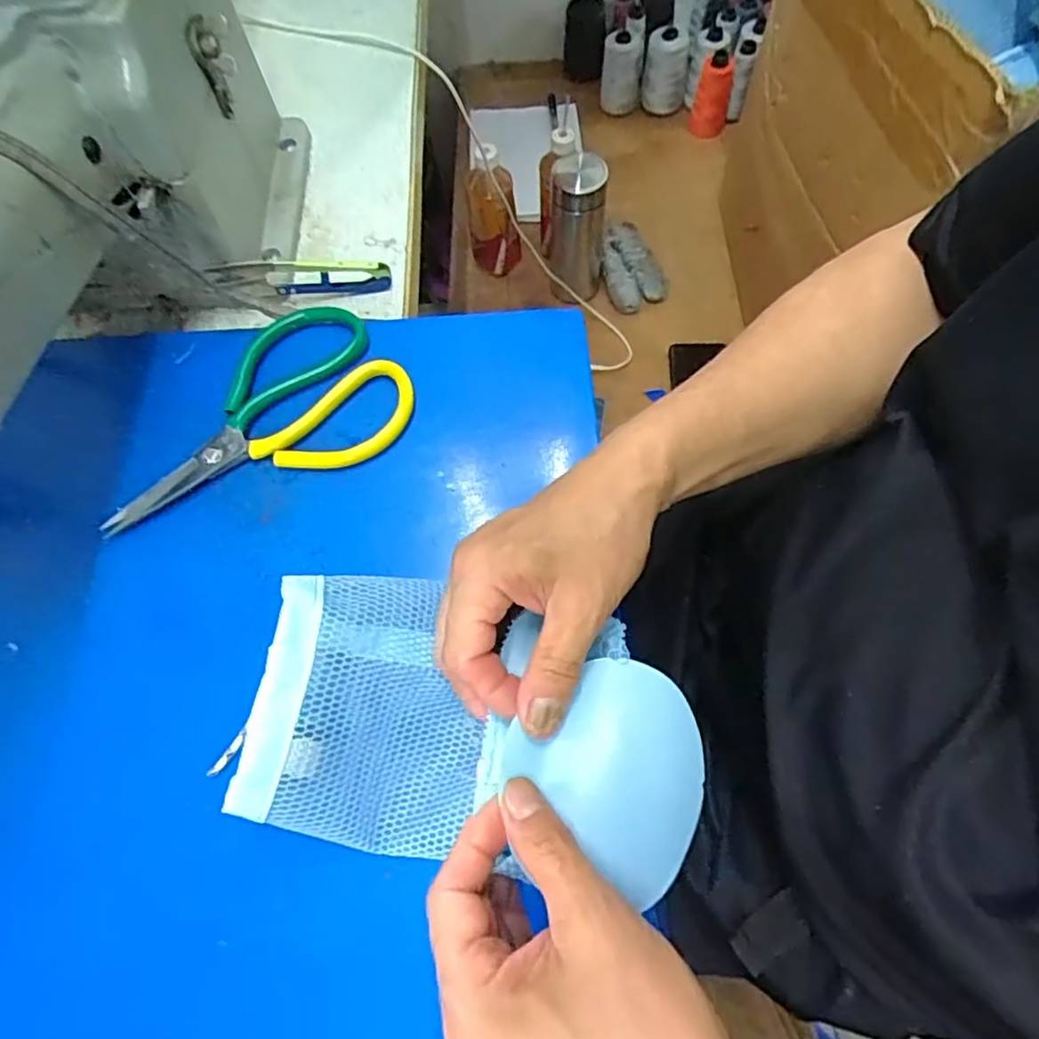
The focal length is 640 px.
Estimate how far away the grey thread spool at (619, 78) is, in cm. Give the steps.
Opposite edges: (626, 28), (616, 116)
Physical size ~ 14.2 cm
Apparent size = sqrt((626 - 616)**2 + (116 - 28)**2) = 89 px
Distance from the camera = focal length * physical size / apparent size = 640 * 14.2 / 89 = 102.1 cm
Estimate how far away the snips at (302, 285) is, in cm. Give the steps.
Opposite edges: (212, 275), (392, 281)
Physical size ~ 12.4 cm
Apparent size = sqrt((392 - 212)**2 + (281 - 275)**2) = 180 px
Distance from the camera = focal length * physical size / apparent size = 640 * 12.4 / 180 = 44.1 cm
